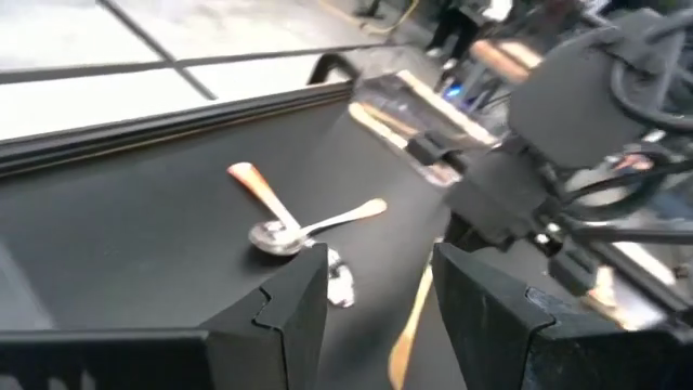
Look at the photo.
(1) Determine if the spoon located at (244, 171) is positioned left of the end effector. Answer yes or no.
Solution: Yes
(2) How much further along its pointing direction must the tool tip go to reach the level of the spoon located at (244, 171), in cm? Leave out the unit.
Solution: 28.3
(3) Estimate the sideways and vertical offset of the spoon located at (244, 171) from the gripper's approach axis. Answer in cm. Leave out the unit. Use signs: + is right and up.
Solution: [-13.0, -5.1]
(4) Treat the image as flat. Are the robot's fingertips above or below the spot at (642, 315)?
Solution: Above
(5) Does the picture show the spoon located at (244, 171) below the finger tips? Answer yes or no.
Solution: No
